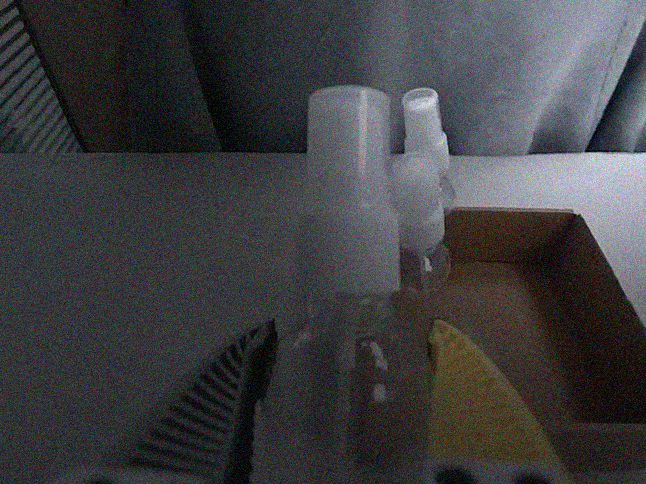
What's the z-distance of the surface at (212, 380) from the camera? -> 125 mm.
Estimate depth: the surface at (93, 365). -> The surface at (93, 365) sits about 294 mm away.
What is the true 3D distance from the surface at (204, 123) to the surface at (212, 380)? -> Looks like 411 mm.
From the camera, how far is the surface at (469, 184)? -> Somewhere near 429 mm.
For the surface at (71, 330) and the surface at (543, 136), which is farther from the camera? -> It would be the surface at (543, 136).
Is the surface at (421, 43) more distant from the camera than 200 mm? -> yes
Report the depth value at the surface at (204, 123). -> Depth: 487 mm.
